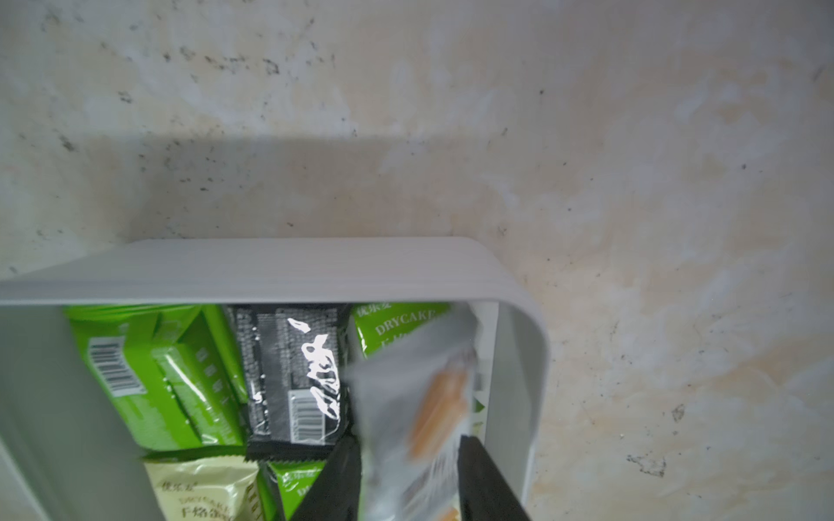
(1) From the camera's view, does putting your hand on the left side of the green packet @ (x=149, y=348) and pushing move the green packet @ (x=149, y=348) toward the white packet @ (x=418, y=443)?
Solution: yes
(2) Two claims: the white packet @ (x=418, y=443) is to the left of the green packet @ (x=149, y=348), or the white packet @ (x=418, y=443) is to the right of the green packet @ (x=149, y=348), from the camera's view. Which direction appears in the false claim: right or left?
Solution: left
